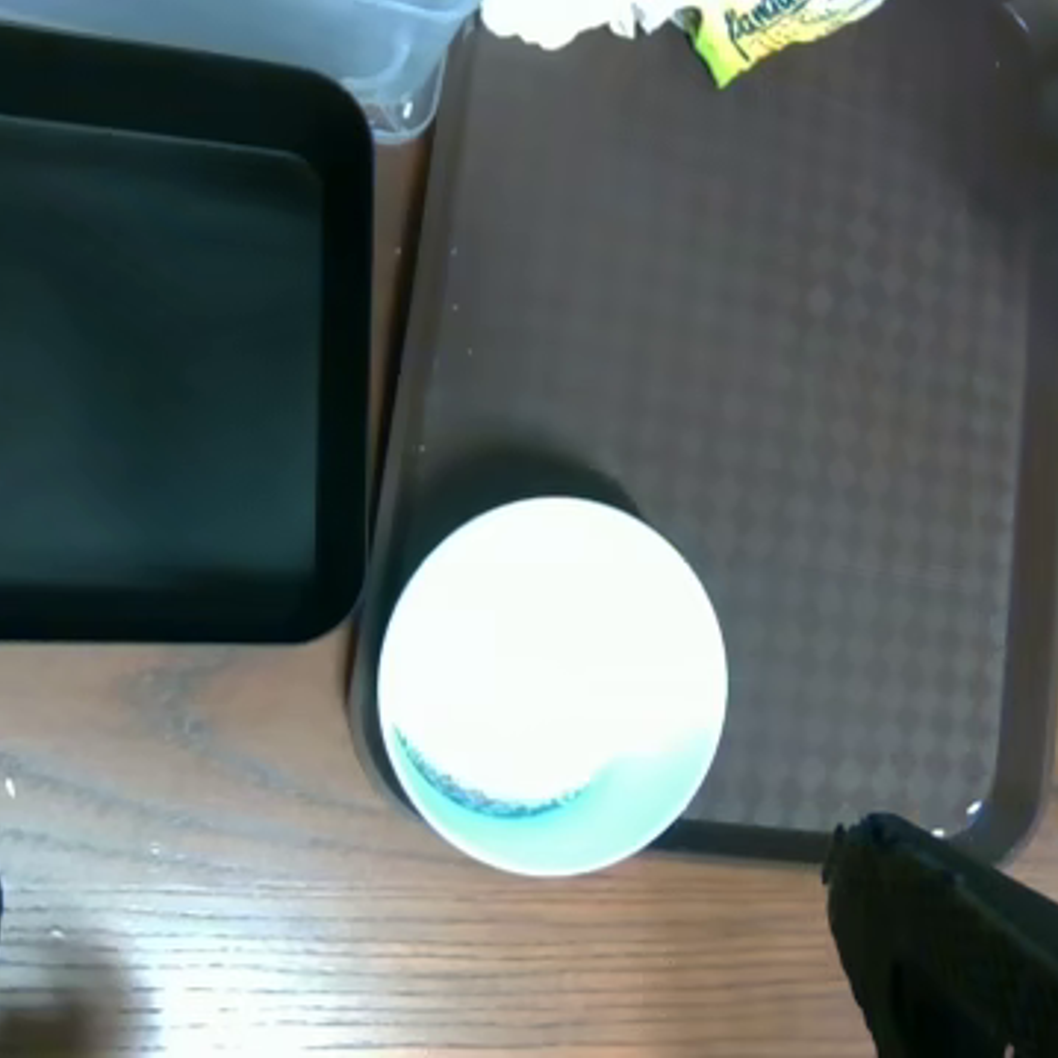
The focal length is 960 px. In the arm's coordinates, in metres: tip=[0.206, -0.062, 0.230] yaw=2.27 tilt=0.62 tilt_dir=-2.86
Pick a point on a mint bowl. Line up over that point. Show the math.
Mint bowl: at (558, 682)
Where the gripper would land: (208, 697)
Gap right in the picture ≈ 0.122 m
Gap up in the picture ≈ 0.005 m
Picture right, in the arm's axes = (cos(yaw), sin(yaw)) = (cos(2.27), sin(2.27)) = (-0.644, 0.765)
Picture up, in the arm's axes = (-sin(yaw), cos(yaw)) = (-0.765, -0.644)
Move = gap right * picture right + gap up * picture up = 0.122 * (-0.644, 0.765) + 0.005 * (-0.765, -0.644) = (-0.082, 0.090) m
Goal = tip + move = (0.206, -0.062) + (-0.082, 0.090) = (0.124, 0.028) m
Length of the move = sqrt((-0.082)^2 + 0.090^2) = 0.122 m
Already lined up (within 0.02 m)? 0.122 >= 0.02, so no
